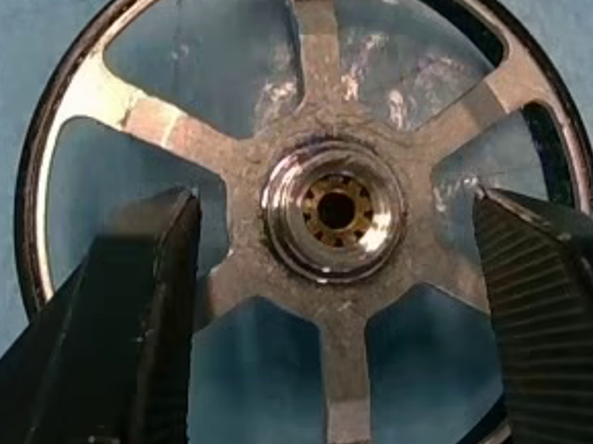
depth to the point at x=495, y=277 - 105 millimetres
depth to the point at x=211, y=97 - 130 millimetres
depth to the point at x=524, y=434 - 92 millimetres
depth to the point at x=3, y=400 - 69 millimetres
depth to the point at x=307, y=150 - 118 millimetres
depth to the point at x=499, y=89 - 130 millimetres
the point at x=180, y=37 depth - 134 millimetres
